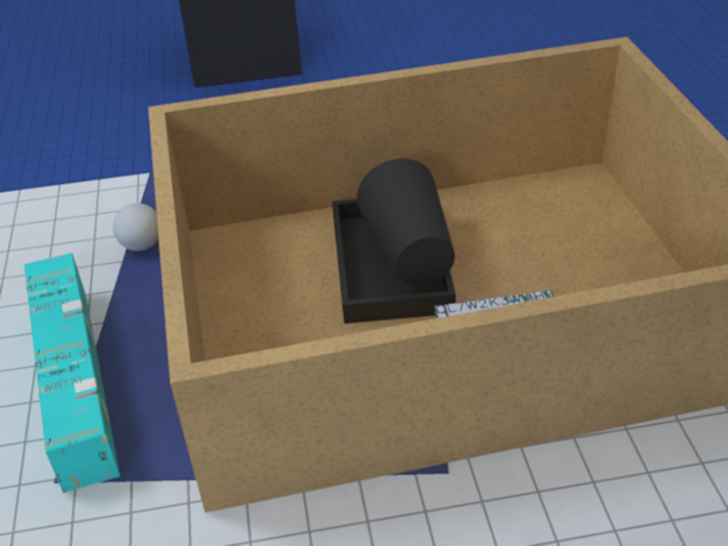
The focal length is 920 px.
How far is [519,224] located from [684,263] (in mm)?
137

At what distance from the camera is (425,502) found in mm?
579

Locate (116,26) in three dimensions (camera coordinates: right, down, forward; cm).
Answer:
(-66.5, -66.2, 248.2)

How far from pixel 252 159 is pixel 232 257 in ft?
0.269

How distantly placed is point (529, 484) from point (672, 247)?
0.258 meters

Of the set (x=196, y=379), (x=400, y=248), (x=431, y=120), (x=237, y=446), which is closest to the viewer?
(x=196, y=379)

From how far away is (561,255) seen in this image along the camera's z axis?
0.747 m

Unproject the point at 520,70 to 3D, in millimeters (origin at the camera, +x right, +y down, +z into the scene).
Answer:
(130, -167, 761)

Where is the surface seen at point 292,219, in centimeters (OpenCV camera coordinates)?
(-6.2, -4.6, 79.8)

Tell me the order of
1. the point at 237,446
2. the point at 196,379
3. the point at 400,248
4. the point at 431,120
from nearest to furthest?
the point at 196,379 < the point at 237,446 < the point at 400,248 < the point at 431,120

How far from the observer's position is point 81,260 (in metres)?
0.775

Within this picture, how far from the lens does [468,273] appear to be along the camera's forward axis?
2.410 feet

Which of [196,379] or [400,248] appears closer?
[196,379]

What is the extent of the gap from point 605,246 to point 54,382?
17.20 inches

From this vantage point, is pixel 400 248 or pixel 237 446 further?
pixel 400 248

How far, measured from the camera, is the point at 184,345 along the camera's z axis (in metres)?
0.521

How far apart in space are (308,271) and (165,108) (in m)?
0.170

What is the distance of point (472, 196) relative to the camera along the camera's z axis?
31.99 inches

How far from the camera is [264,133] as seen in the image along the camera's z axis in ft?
2.450

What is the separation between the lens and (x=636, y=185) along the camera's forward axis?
30.74 inches

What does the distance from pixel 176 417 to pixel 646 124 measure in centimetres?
43.3

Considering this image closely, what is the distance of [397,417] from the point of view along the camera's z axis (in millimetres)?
559
